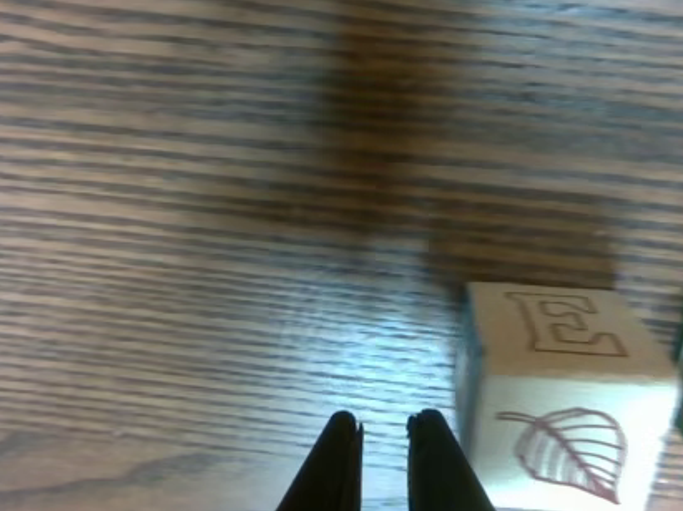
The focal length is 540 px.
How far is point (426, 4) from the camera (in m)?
0.090
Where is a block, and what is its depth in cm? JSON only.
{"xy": [565, 372], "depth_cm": 8.3}
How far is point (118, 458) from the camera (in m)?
0.134
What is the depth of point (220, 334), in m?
0.118
